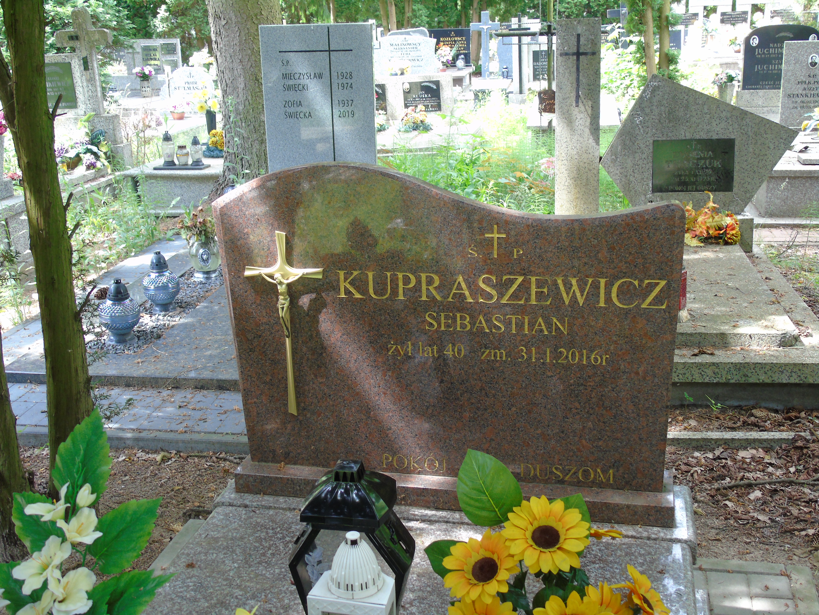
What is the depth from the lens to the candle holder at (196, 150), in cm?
701.2
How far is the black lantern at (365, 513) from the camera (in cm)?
146.2
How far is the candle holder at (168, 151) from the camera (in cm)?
731.1
